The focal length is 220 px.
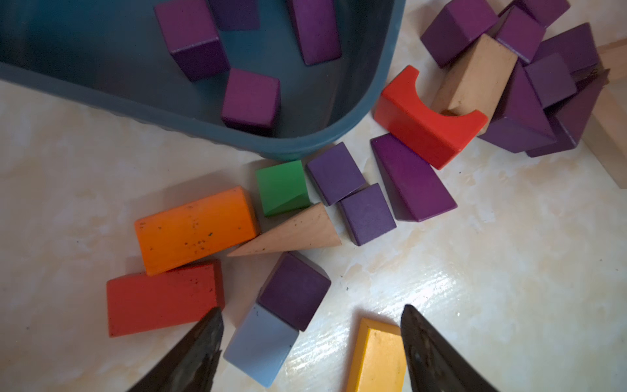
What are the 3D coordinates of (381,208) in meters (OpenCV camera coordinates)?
(0.047, 0.011, 0.144)

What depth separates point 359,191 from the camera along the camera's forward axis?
14.7 centimetres

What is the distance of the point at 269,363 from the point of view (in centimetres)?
11.6

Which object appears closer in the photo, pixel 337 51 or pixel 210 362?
pixel 210 362

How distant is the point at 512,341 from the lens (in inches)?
6.26

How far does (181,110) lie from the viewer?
0.491 ft

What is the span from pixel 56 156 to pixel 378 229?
8.38 inches

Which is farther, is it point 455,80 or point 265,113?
point 455,80

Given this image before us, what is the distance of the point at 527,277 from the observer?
164 millimetres

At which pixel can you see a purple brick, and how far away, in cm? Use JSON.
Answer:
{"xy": [293, 290], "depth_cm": 12.0}

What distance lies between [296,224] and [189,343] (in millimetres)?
67

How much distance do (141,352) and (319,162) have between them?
0.16 m

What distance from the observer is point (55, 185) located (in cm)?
14.0

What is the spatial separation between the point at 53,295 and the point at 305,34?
0.736 feet

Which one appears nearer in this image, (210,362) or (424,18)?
(210,362)

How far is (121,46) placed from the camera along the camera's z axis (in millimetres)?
150

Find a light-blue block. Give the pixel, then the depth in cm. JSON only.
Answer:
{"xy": [260, 343], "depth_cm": 11.6}

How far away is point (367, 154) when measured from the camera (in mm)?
161

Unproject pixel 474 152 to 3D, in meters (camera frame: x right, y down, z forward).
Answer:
(0.127, -0.029, 0.169)
